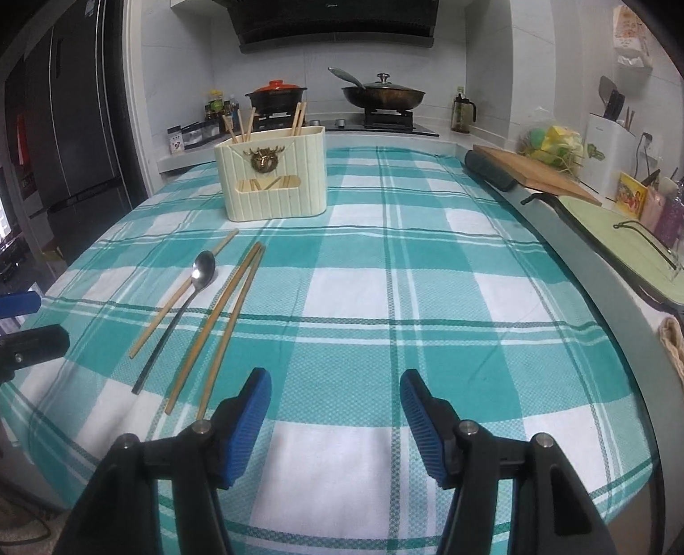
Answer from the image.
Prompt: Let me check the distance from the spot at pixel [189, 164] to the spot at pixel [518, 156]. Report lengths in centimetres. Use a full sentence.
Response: Measured point to point, the spot at pixel [189, 164] and the spot at pixel [518, 156] are 101.6 cm apart.

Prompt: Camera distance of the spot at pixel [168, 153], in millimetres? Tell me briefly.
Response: The spot at pixel [168, 153] sits 832 mm from the camera.

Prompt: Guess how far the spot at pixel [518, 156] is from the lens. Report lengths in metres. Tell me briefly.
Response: The spot at pixel [518, 156] sits 0.561 m from the camera.

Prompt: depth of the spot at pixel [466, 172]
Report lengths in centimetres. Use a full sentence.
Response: Seen from the camera, the spot at pixel [466, 172] lies at a depth of 65.4 cm.

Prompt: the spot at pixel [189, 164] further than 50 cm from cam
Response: yes

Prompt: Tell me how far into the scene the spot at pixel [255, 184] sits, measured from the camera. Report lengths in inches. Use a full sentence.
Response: In this image, the depth of the spot at pixel [255, 184] is roughly 14.5 in.

